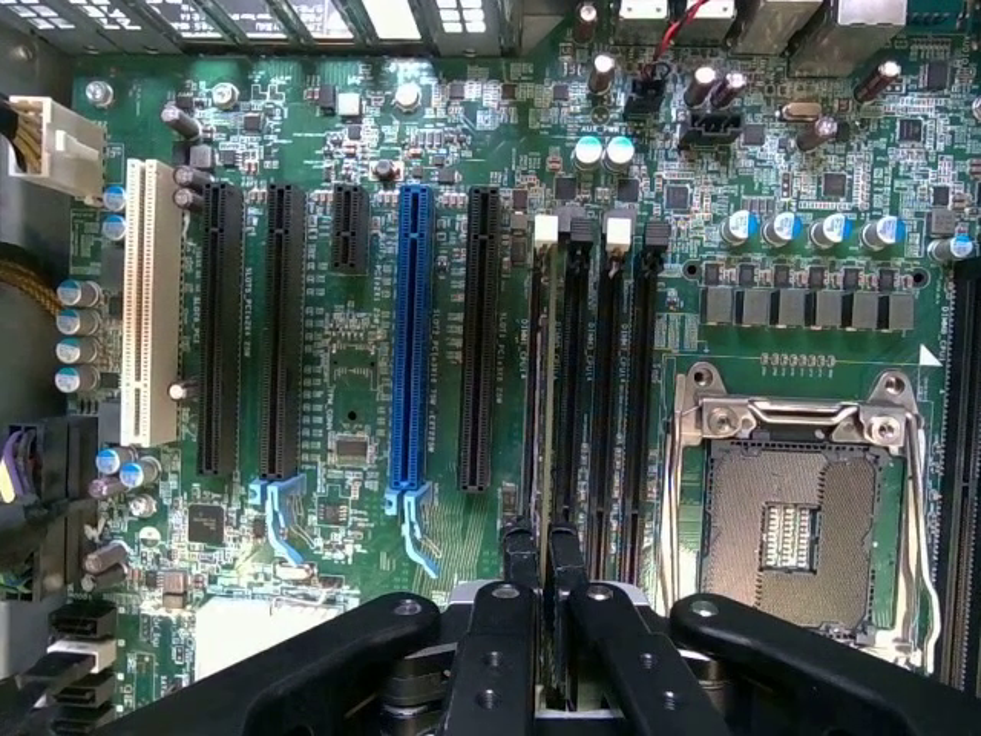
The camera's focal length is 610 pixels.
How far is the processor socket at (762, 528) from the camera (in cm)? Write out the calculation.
Physical size ≈ 4.8 cm
Edge pixels: (706, 522), (867, 540)
Size in the image = √((867 − 706)² + (540 − 522)²) = 162 px
Distance = focal length × physical size / size in the image = 610 × 4.8 / 162 = 18.1 cm
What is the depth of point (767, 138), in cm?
17.8
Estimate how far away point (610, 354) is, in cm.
18.0
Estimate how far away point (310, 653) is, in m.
0.084
